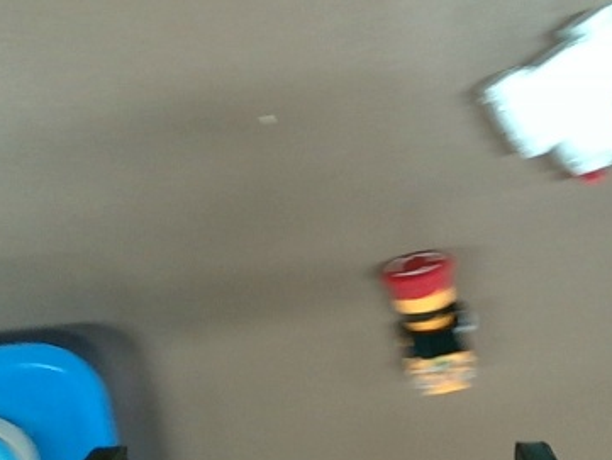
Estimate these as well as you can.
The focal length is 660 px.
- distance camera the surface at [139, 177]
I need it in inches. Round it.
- around 15 inches
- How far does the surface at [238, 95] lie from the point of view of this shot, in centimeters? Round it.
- around 37 centimeters
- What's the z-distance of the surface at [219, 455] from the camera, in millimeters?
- around 427 millimeters
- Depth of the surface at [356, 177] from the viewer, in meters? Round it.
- around 0.38 meters
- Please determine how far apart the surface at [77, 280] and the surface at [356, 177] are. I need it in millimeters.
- around 179 millimeters
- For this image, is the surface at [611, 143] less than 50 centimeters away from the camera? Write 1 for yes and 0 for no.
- 1
